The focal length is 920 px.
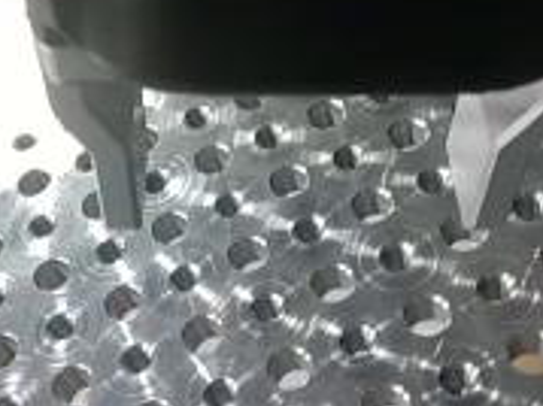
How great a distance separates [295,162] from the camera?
0.688ft

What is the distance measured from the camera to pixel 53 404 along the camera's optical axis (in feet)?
0.615

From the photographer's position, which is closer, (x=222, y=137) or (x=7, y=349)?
(x=7, y=349)

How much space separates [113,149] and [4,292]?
0.227ft

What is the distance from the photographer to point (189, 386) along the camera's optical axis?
184mm

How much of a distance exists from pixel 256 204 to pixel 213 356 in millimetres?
37

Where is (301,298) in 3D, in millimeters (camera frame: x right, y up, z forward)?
(6, -20, 189)

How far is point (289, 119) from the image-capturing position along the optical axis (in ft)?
0.711

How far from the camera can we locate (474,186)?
16.2 centimetres

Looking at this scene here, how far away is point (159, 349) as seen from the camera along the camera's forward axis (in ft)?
0.622

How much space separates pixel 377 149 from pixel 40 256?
0.080m

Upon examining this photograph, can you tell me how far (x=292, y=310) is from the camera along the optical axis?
18.8cm

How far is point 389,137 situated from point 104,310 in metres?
0.074

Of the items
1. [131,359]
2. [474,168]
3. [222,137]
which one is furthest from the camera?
[222,137]

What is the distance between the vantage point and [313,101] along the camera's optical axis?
21.8 centimetres

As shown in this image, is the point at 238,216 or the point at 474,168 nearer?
the point at 474,168

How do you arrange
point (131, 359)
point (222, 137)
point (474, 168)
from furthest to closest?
point (222, 137)
point (131, 359)
point (474, 168)

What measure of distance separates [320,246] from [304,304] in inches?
0.55

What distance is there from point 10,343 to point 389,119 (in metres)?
0.098

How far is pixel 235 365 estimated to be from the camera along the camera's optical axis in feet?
0.604

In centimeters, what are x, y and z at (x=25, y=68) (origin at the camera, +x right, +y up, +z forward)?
(-6.7, 3.7, 24.7)

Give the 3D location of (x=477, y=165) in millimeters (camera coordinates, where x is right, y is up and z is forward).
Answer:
(35, 7, 159)
